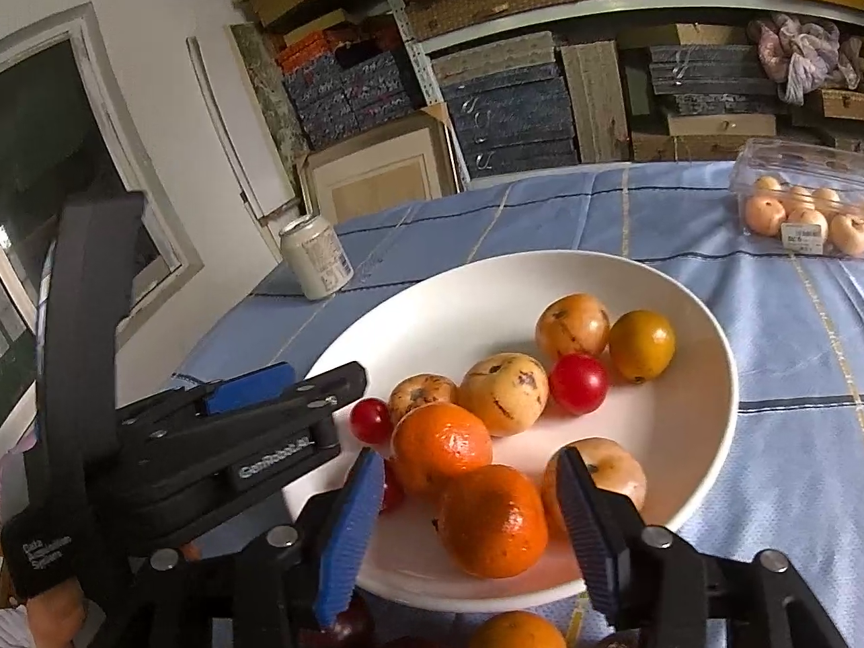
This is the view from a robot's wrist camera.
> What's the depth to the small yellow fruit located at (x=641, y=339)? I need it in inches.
7.9 in
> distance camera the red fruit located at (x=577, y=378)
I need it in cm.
20.1 cm
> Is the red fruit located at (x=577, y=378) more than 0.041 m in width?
no
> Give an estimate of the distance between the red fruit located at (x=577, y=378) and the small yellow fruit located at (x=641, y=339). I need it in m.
0.040 m
